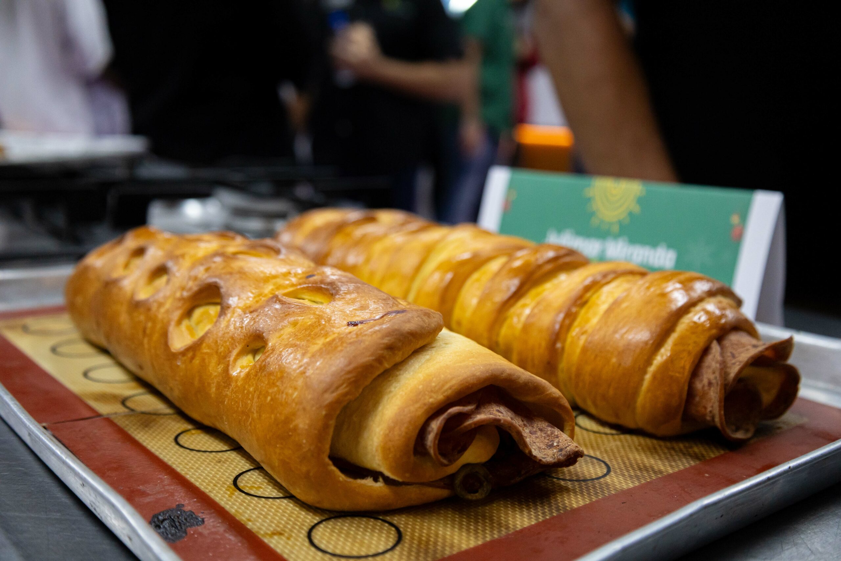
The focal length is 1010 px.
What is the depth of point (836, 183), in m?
0.68
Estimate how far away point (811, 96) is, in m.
0.67
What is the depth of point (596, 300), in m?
0.54
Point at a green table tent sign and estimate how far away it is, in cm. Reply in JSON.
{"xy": [650, 227], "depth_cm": 63.5}
